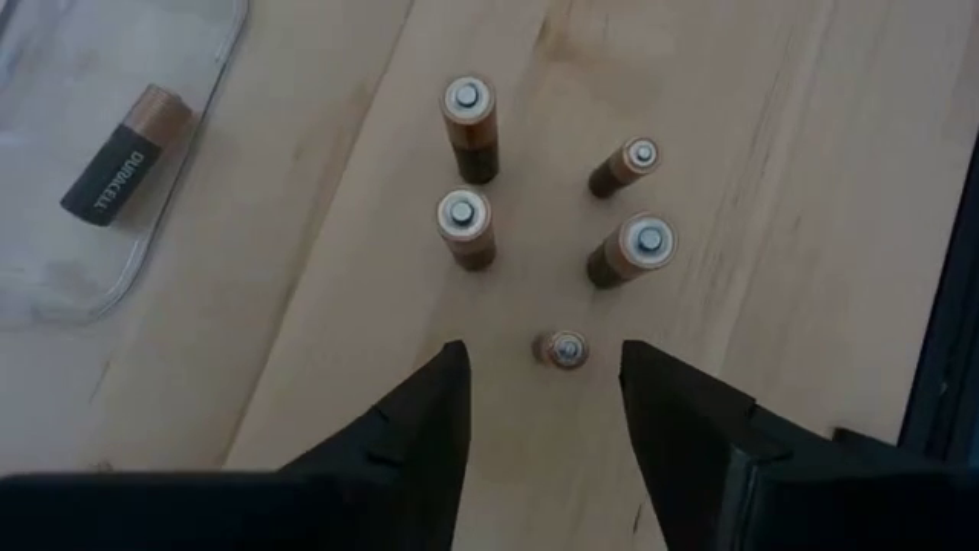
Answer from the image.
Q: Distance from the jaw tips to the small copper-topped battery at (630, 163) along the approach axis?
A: 2.9 cm
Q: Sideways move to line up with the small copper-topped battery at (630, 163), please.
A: right 2.4 cm
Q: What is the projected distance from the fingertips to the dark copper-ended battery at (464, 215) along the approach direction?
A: 1.6 cm
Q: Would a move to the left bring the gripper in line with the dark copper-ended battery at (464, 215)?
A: yes
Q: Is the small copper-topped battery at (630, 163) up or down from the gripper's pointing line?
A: up
